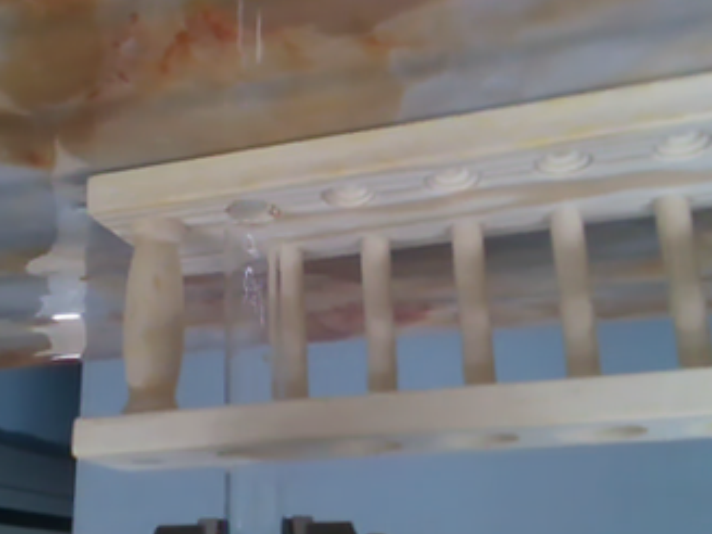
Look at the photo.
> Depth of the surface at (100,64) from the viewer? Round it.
23cm.
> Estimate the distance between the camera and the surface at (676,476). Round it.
61cm.
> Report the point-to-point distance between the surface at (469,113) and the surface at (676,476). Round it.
41cm.
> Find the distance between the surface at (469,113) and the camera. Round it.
27cm.
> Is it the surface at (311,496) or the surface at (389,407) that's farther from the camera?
The surface at (311,496).
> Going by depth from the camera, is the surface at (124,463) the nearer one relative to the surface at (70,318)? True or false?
True.
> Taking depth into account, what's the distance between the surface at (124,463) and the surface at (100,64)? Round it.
11cm.
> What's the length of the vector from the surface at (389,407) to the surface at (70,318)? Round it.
23cm.
